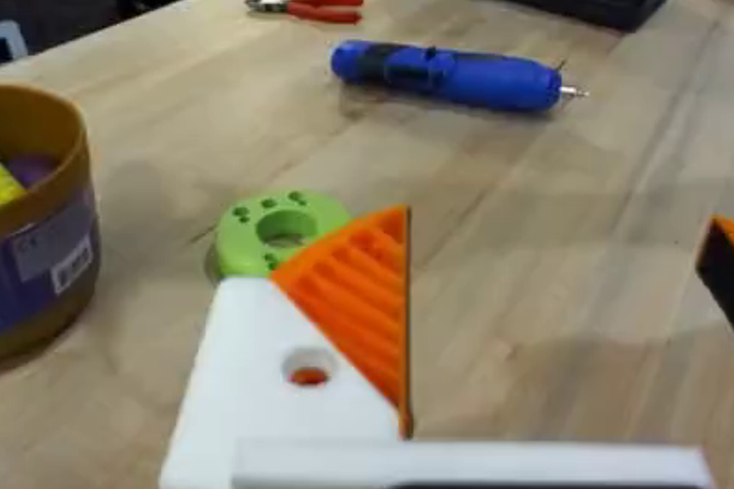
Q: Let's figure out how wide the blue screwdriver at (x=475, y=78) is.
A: ~4.3 centimeters.
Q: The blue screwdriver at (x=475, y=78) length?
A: ~24.0 centimeters.
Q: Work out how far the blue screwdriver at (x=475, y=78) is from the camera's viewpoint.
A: ~58.0 centimeters.
